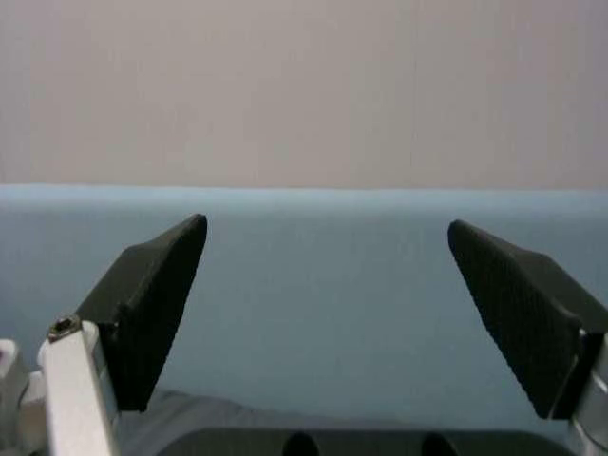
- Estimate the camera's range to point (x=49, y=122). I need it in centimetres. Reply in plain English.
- From the lens, point (x=49, y=122) is about 50 centimetres away.
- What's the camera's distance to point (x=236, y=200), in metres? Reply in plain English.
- The range from the camera to point (x=236, y=200) is 0.37 metres.
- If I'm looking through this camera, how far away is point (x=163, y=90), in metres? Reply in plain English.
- Looking through the camera, point (x=163, y=90) is about 0.48 metres away.
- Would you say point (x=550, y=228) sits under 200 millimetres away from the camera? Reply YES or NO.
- NO
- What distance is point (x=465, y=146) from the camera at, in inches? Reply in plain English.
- From the lens, point (x=465, y=146) is about 17 inches away.
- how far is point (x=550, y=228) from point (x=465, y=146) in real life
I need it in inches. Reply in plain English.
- The 3D distance between point (x=465, y=146) and point (x=550, y=228) comes to 6 inches.
